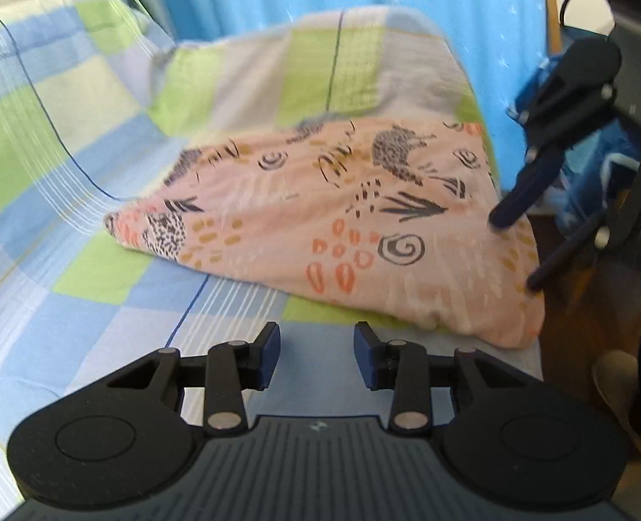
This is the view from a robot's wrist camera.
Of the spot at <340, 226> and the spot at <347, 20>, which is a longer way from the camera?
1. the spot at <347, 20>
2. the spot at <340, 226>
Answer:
1. the spot at <347, 20>
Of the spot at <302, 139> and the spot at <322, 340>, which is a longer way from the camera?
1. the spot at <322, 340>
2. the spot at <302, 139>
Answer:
2. the spot at <302, 139>
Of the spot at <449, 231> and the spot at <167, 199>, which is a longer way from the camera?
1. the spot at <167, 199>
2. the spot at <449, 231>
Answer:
1. the spot at <167, 199>
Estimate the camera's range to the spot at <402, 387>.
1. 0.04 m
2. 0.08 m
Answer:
2. 0.08 m
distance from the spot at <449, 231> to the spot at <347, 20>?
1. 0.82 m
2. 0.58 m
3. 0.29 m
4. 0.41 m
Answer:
4. 0.41 m
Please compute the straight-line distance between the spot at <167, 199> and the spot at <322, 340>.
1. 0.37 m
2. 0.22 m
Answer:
2. 0.22 m
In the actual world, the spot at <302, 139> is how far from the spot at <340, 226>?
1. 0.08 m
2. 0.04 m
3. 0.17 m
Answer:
3. 0.17 m
